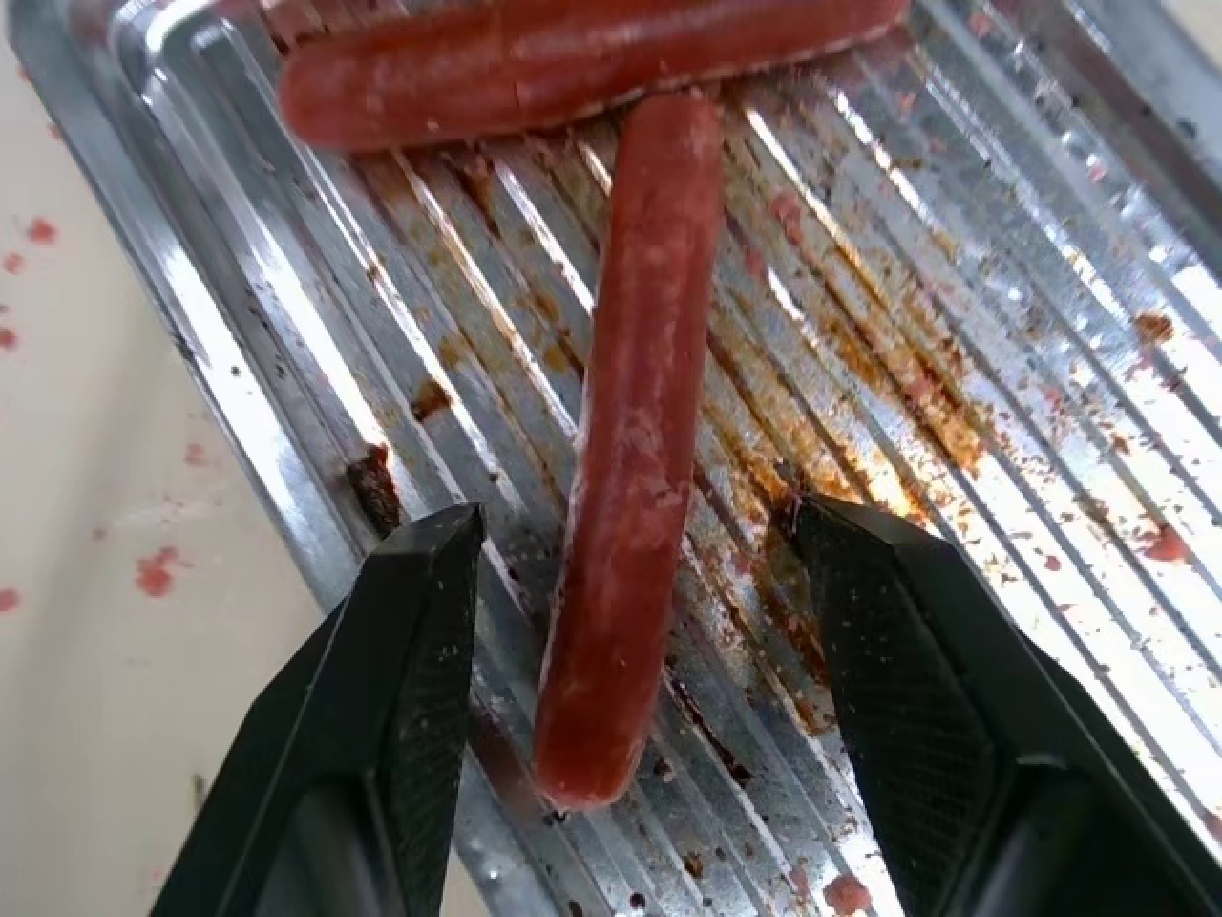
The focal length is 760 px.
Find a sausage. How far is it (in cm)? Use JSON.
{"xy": [604, 658], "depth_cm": 9.3}
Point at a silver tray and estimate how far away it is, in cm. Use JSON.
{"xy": [969, 314], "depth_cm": 11.3}
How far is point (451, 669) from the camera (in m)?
0.09
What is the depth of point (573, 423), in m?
0.11
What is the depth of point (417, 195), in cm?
11.9
